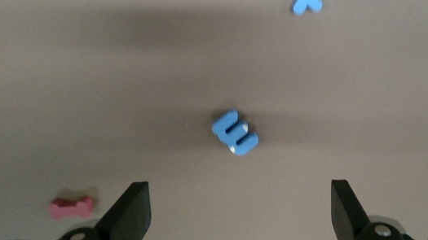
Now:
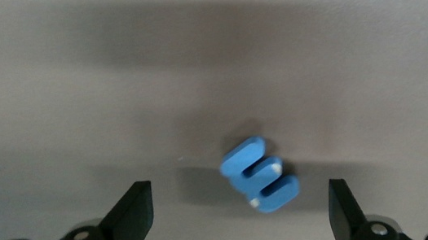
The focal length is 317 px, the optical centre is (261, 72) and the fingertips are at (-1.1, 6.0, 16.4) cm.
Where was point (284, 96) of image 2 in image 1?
[249, 85]
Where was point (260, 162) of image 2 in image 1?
[235, 125]
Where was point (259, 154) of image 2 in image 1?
[235, 119]
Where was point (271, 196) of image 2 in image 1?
[242, 145]
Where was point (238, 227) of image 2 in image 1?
[223, 165]
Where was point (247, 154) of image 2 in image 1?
[227, 119]
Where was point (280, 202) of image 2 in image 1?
[248, 148]
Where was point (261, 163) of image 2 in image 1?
[236, 125]
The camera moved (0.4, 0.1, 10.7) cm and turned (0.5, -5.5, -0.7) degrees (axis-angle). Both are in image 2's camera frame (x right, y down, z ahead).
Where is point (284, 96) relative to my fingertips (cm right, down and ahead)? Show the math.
In image 1: (249, 85)
Lens distortion: small
Corrected for the turn = (249, 85) rotated by (-0.5, 5.5, 0.7) degrees = (279, 88)
Parallax in y = 88 − 96 = -8 px, too small to triangulate
Depth ≈ 14.9 cm
Right of the camera = (x − centre x) × depth ÷ focal length = (284 − 261) × 14.9 ÷ 317 = 1.1 cm
Down from the camera = (y − centre y) × depth ÷ focal length = (96 − 72) × 14.9 ÷ 317 = 1.1 cm
Offset = (right, down, depth) − fingertips = (1.1, 1.1, 14.9) − (-1.1, 6.0, 16.4) = (2.2, -4.9, -1.5) cm
Would closing now pinch that exact spot? no
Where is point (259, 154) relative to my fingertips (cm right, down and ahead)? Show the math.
In image 1: (235, 119)
Lens distortion: small
Corrected for the turn = (235, 119) rotated by (-0.5, 5.5, 0.7) degrees = (265, 122)
Parallax in y = 122 − 154 = -32 px
Pixels from centre = 122 − 72 = 50 px
Depth = (focal length × move down − pixels from centre × move ahead) ÷ parallax = (317 × 0.1 − 50 × 10.7) ÷ (-32) = (31.7 − 535) ÷ (-32) = -503.3 ÷ (-32) = 15.7 cm
Right of the camera = (x − centre x) × depth ÷ focal length = (259 − 261) × 15.7 ÷ 317 = -0.1 cm
Down from the camera = (y − centre y) × depth ÷ focal length = (154 − 72) × 15.7 ÷ 317 = 4.1 cm
Offset = (right, down, depth) − fingertips = (-0.1, 4.1, 15.7) − (-1.1, 6.0, 16.4) = (1.0, -1.9, -0.7) cm
Would closing now pinch that exact spot? no
